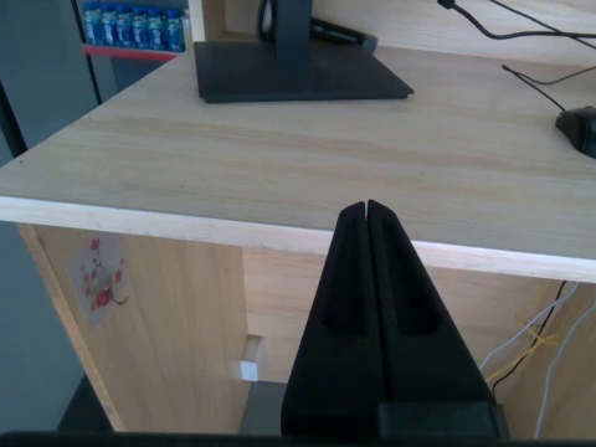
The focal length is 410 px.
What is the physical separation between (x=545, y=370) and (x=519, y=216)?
775mm

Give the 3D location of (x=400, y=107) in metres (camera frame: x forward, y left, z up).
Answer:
(0.386, -0.099, 0.112)

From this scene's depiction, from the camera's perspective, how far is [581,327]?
0.727 meters

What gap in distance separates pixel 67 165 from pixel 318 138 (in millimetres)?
174

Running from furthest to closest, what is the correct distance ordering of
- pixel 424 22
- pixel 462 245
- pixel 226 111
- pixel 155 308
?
pixel 424 22
pixel 155 308
pixel 226 111
pixel 462 245

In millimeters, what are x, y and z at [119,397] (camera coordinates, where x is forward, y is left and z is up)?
(390, 168, -165)

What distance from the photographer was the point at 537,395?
0.851m

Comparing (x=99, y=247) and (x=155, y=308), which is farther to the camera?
(x=155, y=308)

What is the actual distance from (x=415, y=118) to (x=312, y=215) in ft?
0.609

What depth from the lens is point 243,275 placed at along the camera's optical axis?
32.73 inches

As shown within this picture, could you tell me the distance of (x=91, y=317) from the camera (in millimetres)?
333

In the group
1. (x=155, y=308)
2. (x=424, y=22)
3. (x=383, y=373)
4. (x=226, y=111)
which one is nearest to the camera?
(x=383, y=373)

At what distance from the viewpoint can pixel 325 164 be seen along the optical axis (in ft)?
0.953

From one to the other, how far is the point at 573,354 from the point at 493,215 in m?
0.703

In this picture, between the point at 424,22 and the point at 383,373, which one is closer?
the point at 383,373

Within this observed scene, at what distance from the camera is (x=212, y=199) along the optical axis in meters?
0.248

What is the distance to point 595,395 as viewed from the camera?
678mm

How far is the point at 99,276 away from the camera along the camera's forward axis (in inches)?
13.30

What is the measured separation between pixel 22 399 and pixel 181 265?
2.830 feet

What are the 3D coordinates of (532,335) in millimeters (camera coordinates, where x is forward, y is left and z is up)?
(850, -522, -253)

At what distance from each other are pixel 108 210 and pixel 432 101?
0.321m

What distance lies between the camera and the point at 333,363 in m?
0.067

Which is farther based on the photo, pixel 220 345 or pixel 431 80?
pixel 220 345
